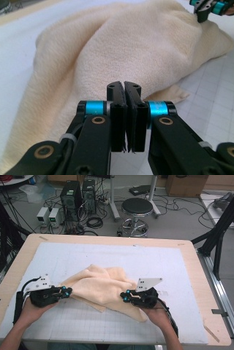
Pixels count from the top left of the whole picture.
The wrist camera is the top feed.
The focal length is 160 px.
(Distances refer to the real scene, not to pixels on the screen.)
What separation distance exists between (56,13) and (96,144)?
0.419m

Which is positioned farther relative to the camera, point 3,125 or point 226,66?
point 226,66

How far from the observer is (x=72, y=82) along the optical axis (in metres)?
0.175

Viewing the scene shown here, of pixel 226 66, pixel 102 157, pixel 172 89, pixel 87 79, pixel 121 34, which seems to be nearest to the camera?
pixel 102 157

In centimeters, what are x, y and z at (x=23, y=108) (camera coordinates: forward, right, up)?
(16.2, -10.0, -2.2)

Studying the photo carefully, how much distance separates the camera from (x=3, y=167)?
0.486 feet

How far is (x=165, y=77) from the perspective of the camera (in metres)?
0.190

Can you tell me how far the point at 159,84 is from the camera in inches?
7.36

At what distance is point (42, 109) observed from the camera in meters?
0.166

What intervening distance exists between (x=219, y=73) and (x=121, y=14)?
0.645ft

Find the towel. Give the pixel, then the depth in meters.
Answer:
[127, 46], 0.182 meters

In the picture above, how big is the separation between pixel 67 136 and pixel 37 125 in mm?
118

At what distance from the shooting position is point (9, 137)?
0.163m

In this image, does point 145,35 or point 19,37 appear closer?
point 145,35

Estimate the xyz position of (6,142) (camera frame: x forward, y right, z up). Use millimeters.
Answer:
(165, -121, -61)

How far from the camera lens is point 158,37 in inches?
8.01

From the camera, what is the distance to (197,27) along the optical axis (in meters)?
0.233

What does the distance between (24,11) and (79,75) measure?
37.3 cm
